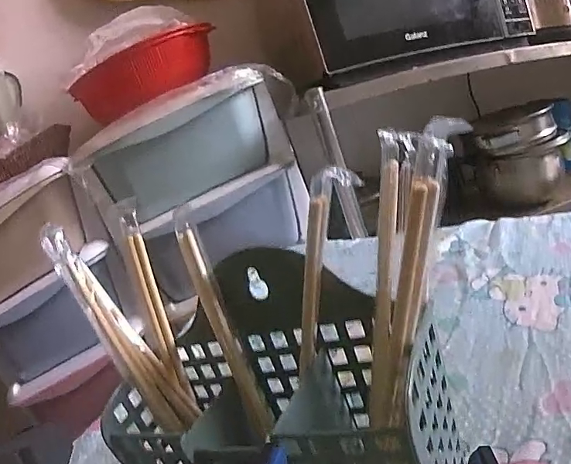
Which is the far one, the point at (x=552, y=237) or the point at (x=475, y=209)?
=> point at (x=475, y=209)
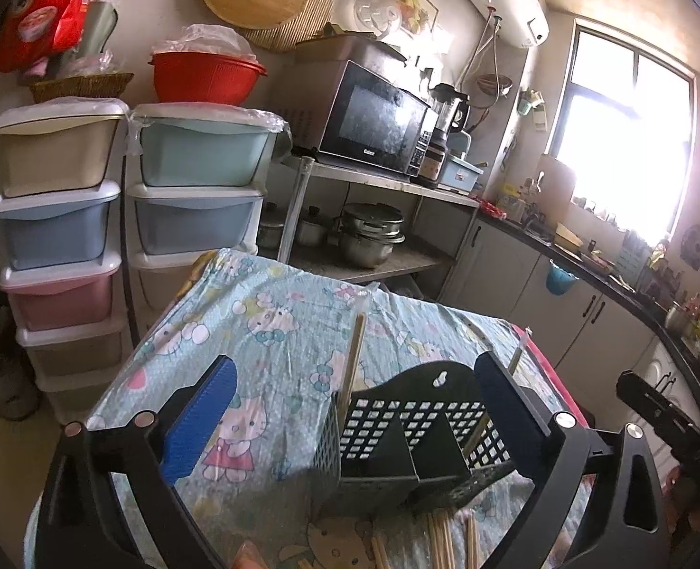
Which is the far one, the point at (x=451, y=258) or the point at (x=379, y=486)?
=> point at (x=451, y=258)
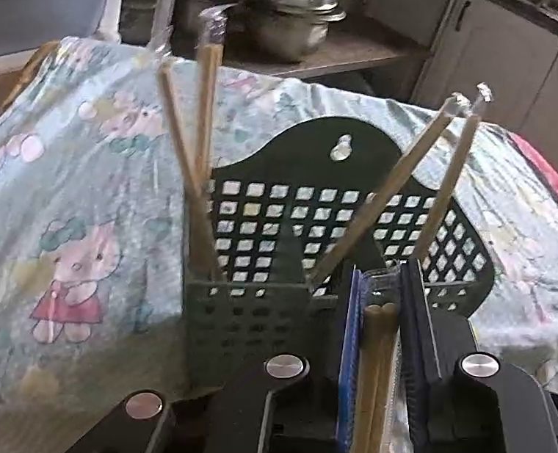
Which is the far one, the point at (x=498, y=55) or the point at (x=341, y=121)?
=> point at (x=498, y=55)
